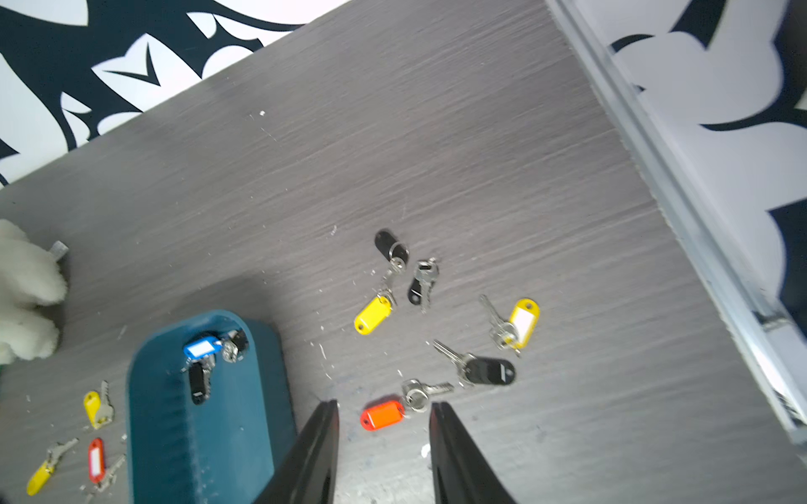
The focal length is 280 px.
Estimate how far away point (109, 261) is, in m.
0.46
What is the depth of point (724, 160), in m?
0.28
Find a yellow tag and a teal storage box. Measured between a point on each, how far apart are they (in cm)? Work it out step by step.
Yellow tag: pixel (376, 310), depth: about 32.2 cm
Teal storage box: pixel (205, 452), depth: about 33.6 cm
Offset across the image: about 26.0 cm
Depth offset = 33.6 - 32.2 = 1.4 cm
Distance = sqrt(offset across the image^2 + depth offset^2) = sqrt(26.0^2 + 1.4^2) = 26.0 cm
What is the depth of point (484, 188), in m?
0.33
